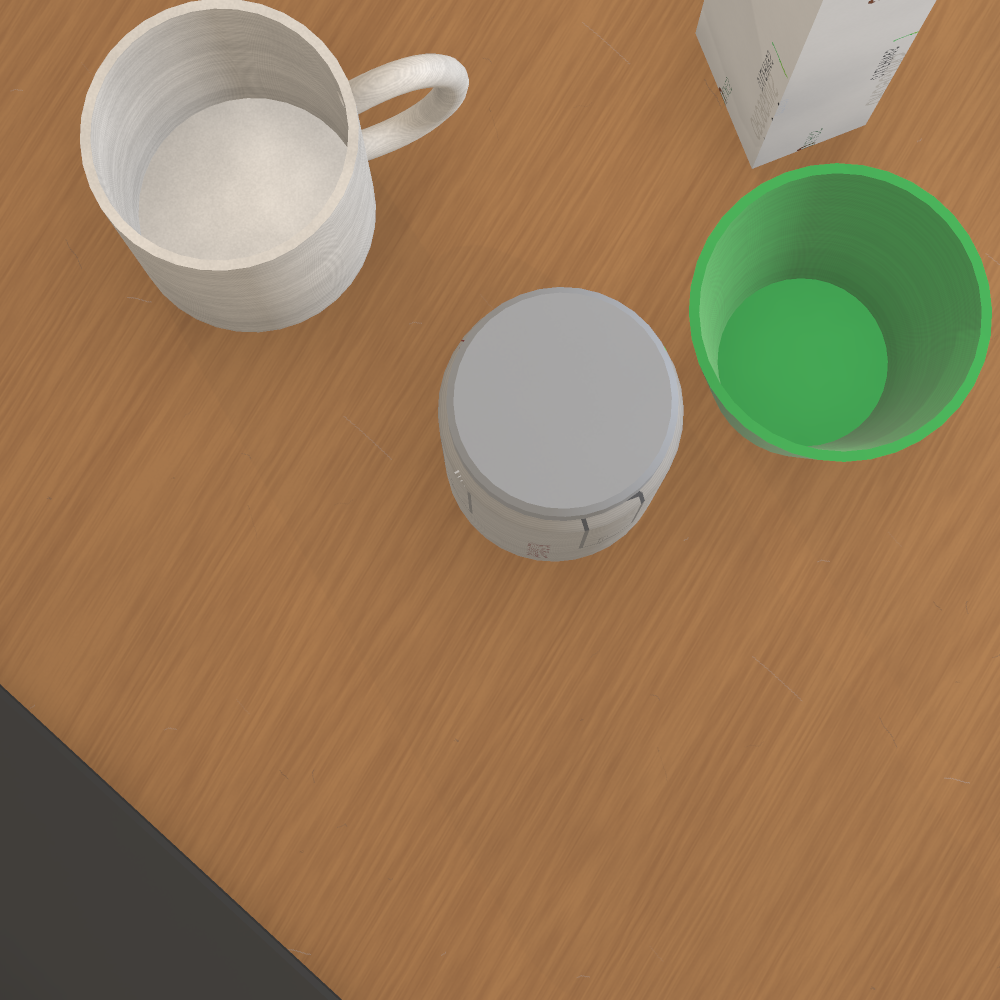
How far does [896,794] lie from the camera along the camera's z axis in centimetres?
75.0

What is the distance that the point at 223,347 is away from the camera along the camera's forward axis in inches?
30.18

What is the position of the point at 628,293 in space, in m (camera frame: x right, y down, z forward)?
(0.042, -0.067, 0.769)

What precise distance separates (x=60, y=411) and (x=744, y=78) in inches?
9.55

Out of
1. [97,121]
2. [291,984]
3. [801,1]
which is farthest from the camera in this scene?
[291,984]

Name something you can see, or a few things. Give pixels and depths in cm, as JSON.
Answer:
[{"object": "cup", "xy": [839, 313], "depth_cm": 76.4}]

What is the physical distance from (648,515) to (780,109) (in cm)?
13.8

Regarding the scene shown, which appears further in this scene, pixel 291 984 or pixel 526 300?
pixel 291 984

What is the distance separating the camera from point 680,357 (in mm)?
766

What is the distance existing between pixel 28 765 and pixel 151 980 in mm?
77

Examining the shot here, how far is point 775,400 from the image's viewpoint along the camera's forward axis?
761 millimetres

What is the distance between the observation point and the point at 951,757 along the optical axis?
2.467 ft

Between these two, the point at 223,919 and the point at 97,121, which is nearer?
the point at 97,121

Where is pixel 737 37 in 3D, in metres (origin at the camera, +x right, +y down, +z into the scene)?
(0.072, -0.141, 0.718)

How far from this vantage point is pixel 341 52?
30.62 inches

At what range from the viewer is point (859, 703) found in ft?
2.47

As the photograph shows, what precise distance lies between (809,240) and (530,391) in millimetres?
132

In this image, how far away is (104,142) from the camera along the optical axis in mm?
700
